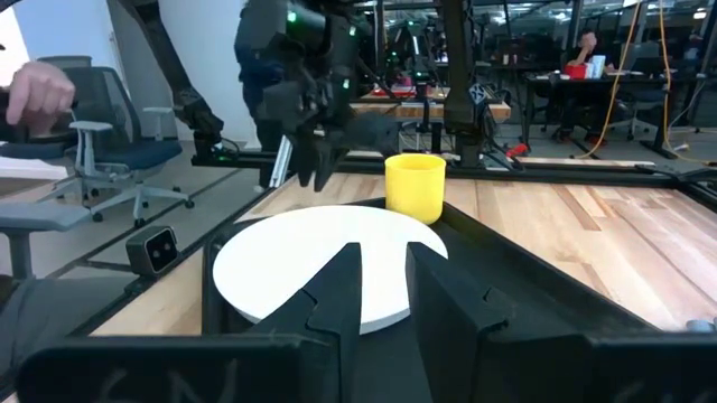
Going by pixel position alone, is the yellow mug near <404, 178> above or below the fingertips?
above
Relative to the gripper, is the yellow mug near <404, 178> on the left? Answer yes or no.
no
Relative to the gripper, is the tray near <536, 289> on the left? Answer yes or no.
no
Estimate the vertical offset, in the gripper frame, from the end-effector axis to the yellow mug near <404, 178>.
9.3 centimeters down
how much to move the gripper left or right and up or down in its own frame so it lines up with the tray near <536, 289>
17.6 centimeters right, then 16.4 centimeters down
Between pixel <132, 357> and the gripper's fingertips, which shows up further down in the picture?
pixel <132, 357>
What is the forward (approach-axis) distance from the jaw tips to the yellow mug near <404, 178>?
about 39.0 centimeters
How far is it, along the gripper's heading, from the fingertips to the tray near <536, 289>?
about 22.8 centimeters
